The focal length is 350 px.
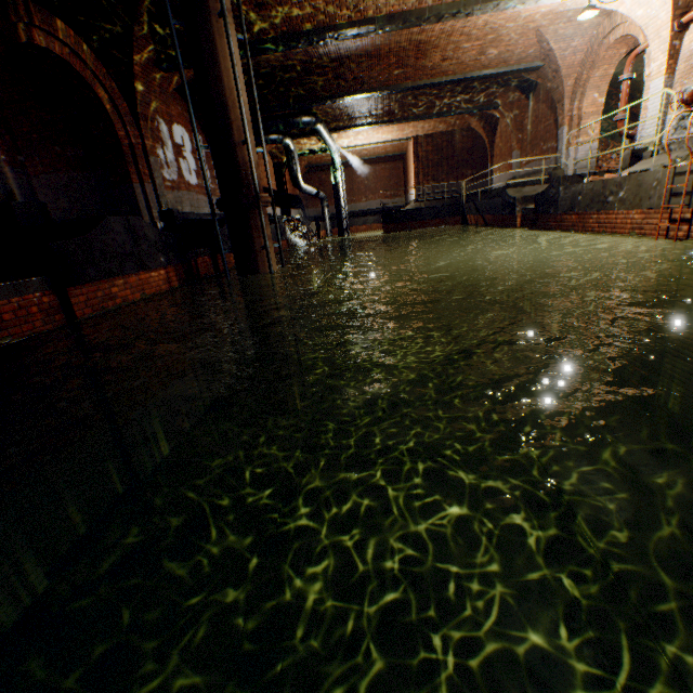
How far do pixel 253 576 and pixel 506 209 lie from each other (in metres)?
14.8

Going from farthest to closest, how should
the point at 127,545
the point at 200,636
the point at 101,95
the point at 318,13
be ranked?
the point at 101,95 > the point at 318,13 > the point at 127,545 > the point at 200,636

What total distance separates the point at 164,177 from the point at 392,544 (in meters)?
12.4

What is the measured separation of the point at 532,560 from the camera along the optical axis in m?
5.19

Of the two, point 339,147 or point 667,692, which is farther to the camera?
point 339,147

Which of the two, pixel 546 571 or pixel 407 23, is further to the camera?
pixel 407 23

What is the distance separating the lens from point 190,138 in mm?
13047

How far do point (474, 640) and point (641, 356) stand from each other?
610 centimetres

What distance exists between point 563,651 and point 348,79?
16.1 m

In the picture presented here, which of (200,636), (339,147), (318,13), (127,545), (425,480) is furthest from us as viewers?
(339,147)

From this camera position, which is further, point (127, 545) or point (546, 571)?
point (127, 545)

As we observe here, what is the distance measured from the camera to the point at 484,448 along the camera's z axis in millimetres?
7508

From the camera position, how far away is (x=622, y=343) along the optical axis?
7770 mm

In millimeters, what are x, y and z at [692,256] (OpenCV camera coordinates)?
(5827, -1523, 5836)

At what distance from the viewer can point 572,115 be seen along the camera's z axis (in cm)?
1278

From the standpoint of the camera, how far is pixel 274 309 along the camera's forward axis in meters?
8.59

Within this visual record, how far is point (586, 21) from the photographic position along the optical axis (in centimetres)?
1073

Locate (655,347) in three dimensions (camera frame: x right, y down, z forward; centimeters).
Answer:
(606, 1, 679)

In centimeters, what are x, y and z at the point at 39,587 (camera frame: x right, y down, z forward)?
(-389, 305, 439)

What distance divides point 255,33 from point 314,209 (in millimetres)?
25558

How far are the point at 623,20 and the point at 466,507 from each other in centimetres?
1400

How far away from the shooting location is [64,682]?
12.7 feet

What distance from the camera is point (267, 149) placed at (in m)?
19.6
